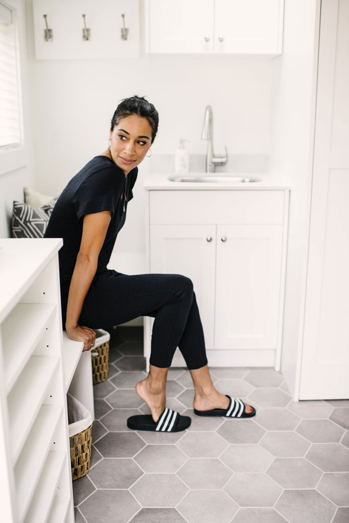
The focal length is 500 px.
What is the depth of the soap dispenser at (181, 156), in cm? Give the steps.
Opposite edges: (182, 139), (181, 174)
Actual span ~ 20.5 cm
Apparent span = sqrt((182 - 181)**2 + (174 - 139)**2) = 35 px
Depth = focal length * actual span / apparent span = 500 * 20.5 / 35 = 292.9 cm
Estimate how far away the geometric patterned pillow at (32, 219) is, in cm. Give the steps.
Opposite edges: (11, 219), (49, 219)
Actual span ~ 17.6 cm
Apparent span = 49 - 11 = 38 px
Depth = focal length * actual span / apparent span = 500 * 17.6 / 38 = 231.6 cm
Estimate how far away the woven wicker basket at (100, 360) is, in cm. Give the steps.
Opposite edges: (100, 330), (98, 383)
Actual span ~ 26.6 cm
Apparent span = sqrt((100 - 98)**2 + (383 - 330)**2) = 53 px
Depth = focal length * actual span / apparent span = 500 * 26.6 / 53 = 250.9 cm
